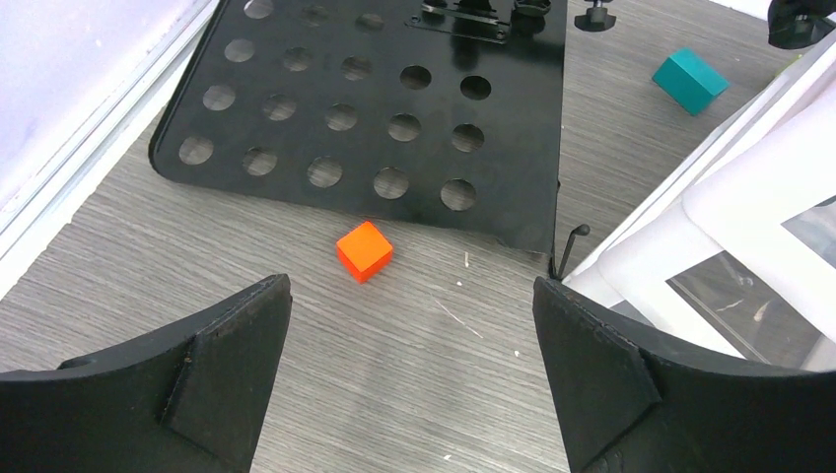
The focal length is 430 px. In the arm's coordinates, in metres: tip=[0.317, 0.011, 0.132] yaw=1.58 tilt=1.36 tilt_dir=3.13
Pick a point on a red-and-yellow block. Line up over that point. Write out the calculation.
Red-and-yellow block: at (364, 246)
Spot straight below the gripper: (388, 359)
Offset right in the image: about -0.017 m
Offset up in the image: about 0.061 m
Image right, in the arm's axes = (cos(yaw), sin(yaw)) = (cos(1.58), sin(1.58)) = (-0.009, 1.000)
Image up, in the arm's axes = (-sin(yaw), cos(yaw)) = (-1.000, -0.009)
Move = offset right * image right + offset up * image up = -0.017 * (-0.009, 1.000) + 0.061 * (-1.000, -0.009) = (-0.061, -0.018) m
New position = tip + move = (0.317, 0.011) + (-0.061, -0.018) = (0.256, -0.007) m
Length of the move = sqrt((-0.061)^2 + (-0.018)^2) = 0.064 m
Already lined up (within 0.02 m)? 0.064 >= 0.02, so no
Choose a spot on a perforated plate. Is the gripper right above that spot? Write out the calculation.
Perforated plate: at (343, 110)
Spot straight below the gripper: (388, 359)
Offset right in the image: about -0.039 m
Offset up in the image: about 0.160 m
Image right, in the arm's axes = (cos(yaw), sin(yaw)) = (cos(1.58), sin(1.58)) = (-0.009, 1.000)
Image up, in the arm's axes = (-sin(yaw), cos(yaw)) = (-1.000, -0.009)
Move = offset right * image right + offset up * image up = -0.039 * (-0.009, 1.000) + 0.160 * (-1.000, -0.009) = (-0.160, -0.040) m
New position = tip + move = (0.317, 0.011) + (-0.160, -0.040) = (0.157, -0.029) m
Length of the move = sqrt((-0.160)^2 + (-0.040)^2) = 0.165 m
Lined up (within 0.02 m)? 0.165 >= 0.02, so no
